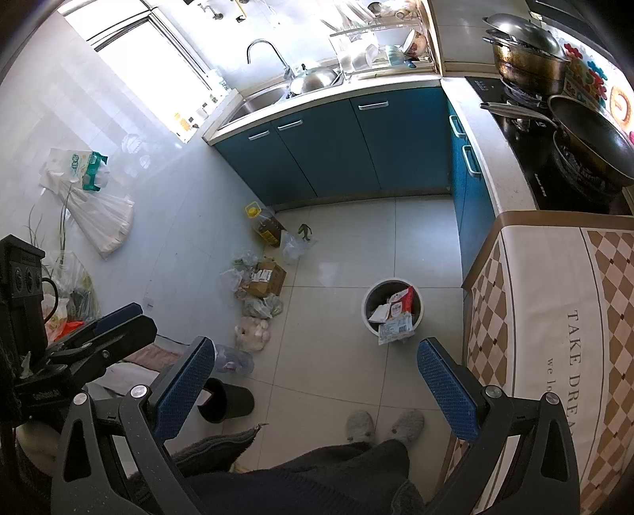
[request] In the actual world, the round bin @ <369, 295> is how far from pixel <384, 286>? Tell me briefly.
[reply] Roughly 7.6 centimetres in a straight line.
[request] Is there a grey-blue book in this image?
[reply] no
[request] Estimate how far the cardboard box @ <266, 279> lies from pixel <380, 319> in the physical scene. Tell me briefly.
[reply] Just about 71.5 centimetres.
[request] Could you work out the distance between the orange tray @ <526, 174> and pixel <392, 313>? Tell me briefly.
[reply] I can't see the orange tray here.
